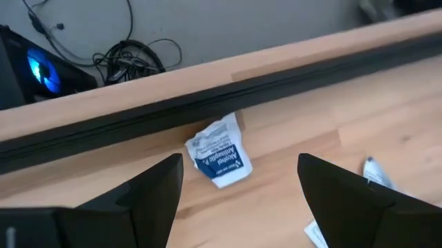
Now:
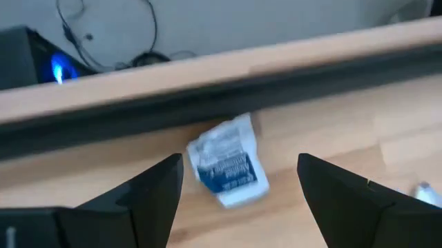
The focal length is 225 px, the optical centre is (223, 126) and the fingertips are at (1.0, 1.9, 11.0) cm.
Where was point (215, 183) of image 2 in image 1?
[210, 170]
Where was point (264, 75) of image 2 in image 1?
[245, 80]
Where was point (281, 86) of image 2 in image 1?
[258, 90]
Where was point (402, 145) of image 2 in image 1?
[354, 129]
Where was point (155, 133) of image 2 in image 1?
[155, 134]
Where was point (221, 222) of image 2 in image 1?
[217, 199]
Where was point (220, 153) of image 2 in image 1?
[213, 147]
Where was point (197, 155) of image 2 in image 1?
[194, 149]
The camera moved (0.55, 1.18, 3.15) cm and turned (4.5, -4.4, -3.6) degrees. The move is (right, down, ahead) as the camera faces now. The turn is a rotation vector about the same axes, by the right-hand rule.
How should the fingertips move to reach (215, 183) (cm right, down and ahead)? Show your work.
In image 1: (210, 170)
Lens distortion: small
Without the rotation = (210, 170) rotated by (-4.5, 4.4, 3.6) degrees = (224, 188)
Shift in x = 224 − 215 = 9 px, too small to triangulate
Depth ≈ 13.3 cm
Right of the camera = (x − centre x) × depth ÷ focal length = (215 − 223) × 13.3 ÷ 225 = -0.5 cm
Down from the camera = (y − centre y) × depth ÷ focal length = (183 − 126) × 13.3 ÷ 225 = 3.4 cm
From the fingertips = (right, down, depth) − fingertips = (-0.5, 3.4, 13.3) − (1.0, 1.9, 11.0) = (-1.5, 1.5, 2.3) cm
Would closing now pinch that exact spot? no
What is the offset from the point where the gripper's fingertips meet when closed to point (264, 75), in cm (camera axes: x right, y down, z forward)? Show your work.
In image 1: (245, 80)
Lens distortion: small
Without the rotation = (245, 80) rotated by (-4.5, 4.4, 3.6) degrees = (265, 100)
Shift in y = 100 − 75 = 25 px
Pixels from centre = 100 − 126 = -26 px
Depth = (focal length × move down − pixels from centre × move ahead) ÷ shift = (225 × 1.18 − (-26) × 3.15) ÷ 25 = (265.5 − (-81.9)) ÷ 25 = 347.4 ÷ 25 = 13.9 cm
Right of the camera = (x − centre x) × depth ÷ focal length = (264 − 223) × 13.9 ÷ 225 = 2.5 cm
Down from the camera = (y − centre y) × depth ÷ focal length = (75 − 126) × 13.9 ÷ 225 = -3.2 cm
From the fingertips = (right, down, depth) − fingertips = (2.5, -3.2, 13.9) − (1.0, 1.9, 11.0) = (1.5, -5.1, 2.9) cm
Would closing now pinch that exact spot? no
